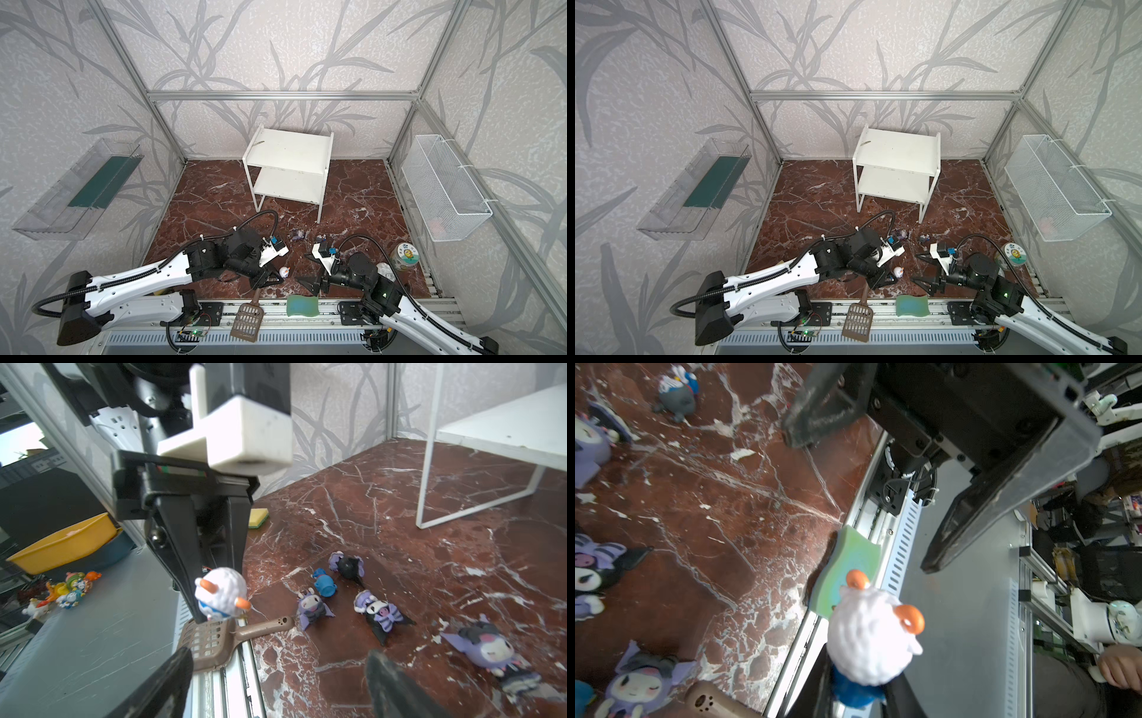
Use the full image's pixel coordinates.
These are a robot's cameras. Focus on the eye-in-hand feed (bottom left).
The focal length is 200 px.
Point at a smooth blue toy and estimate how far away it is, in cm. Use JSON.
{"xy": [324, 585], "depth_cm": 31.6}
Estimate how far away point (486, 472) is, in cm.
44.5
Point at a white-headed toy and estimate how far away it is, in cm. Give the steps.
Pixel: (221, 597)
Opposite edges: (196, 599), (247, 588)
Apparent span = sqrt((247 - 196)^2 + (599 - 588)^2) = 52 px
True span ≈ 2.9 cm
Distance = focal length * true span / apparent span = 200 * 2.9 / 52 = 11.2 cm
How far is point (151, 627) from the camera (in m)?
0.391
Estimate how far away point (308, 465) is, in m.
0.783
